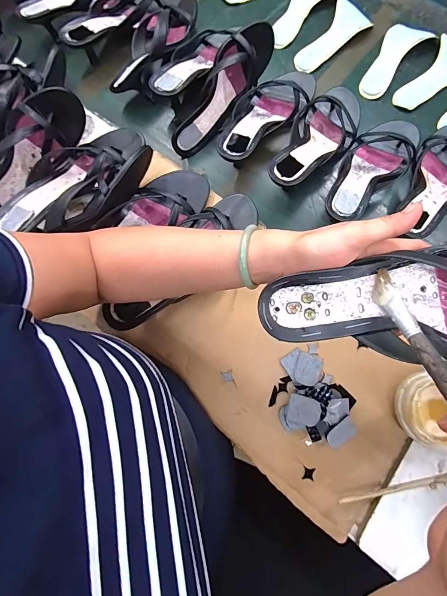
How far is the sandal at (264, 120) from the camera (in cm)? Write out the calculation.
Opposite edges: (217, 151), (312, 76)
Real size ~ 19.6 cm
Apparent size = sqrt((312 - 217)**2 + (151 - 76)**2) = 121 px
Focal length ~ 330 px
Depth = focal length * real size / apparent size = 330 * 19.6 / 121 = 53.5 cm
